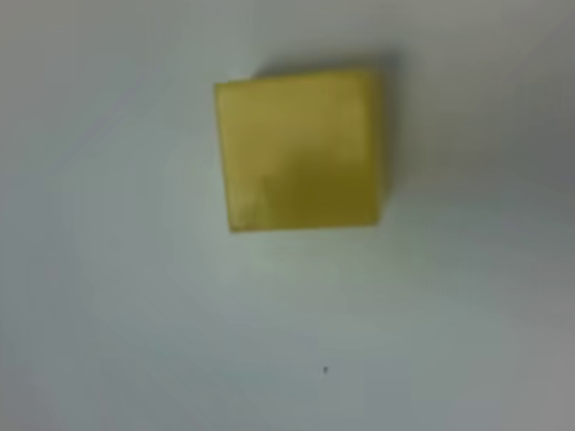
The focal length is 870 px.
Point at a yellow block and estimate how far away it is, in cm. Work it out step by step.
Pixel: (301, 151)
Endpoints: (222, 155), (382, 146)
Apparent size = sqrt((382 - 222)^2 + (155 - 146)^2) = 160 px
True size ≈ 4.5 cm
Distance from the camera = focal length * true size / apparent size = 870 * 4.5 / 160 = 24.5 cm
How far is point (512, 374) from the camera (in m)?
0.276
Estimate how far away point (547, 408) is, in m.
0.275
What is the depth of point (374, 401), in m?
0.289
